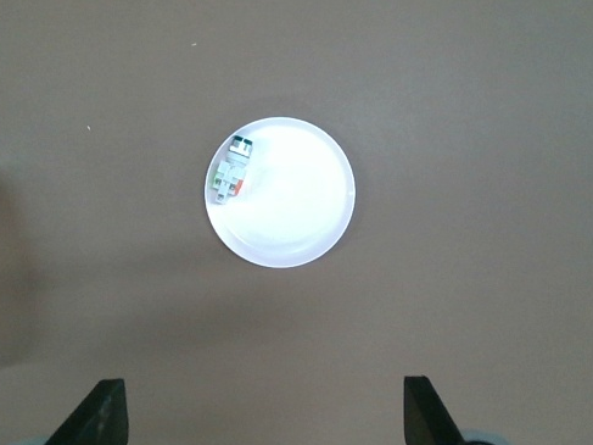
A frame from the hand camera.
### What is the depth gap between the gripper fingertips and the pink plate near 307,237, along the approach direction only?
The remaining forward travel before the fingers are even with the pink plate near 307,237 is 17.2 inches.

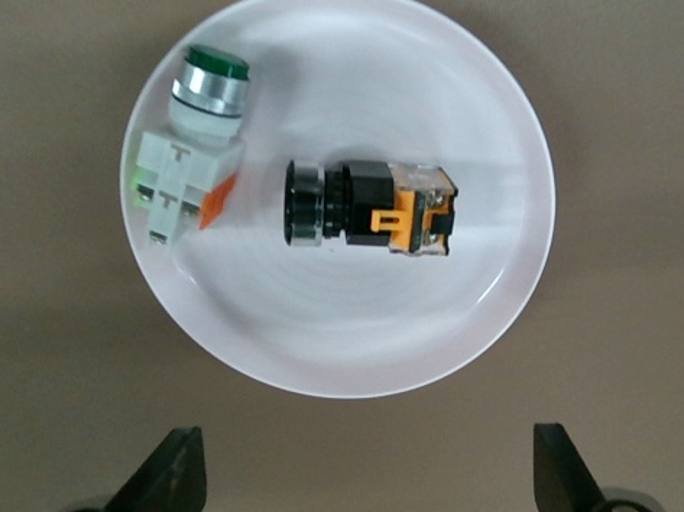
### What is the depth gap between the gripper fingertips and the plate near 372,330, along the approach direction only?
The remaining forward travel before the fingers are even with the plate near 372,330 is 4.5 inches.

